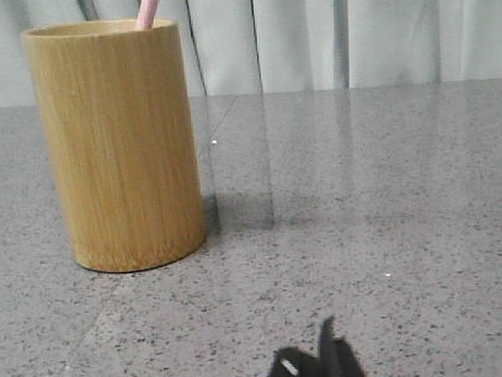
If the photo were flipped vertically, which side would the bamboo cylinder at (x=108, y=79) be on, right or left? left
Would the bamboo cylinder at (x=108, y=79) be left of centre in a horizontally flipped copy of this image? no
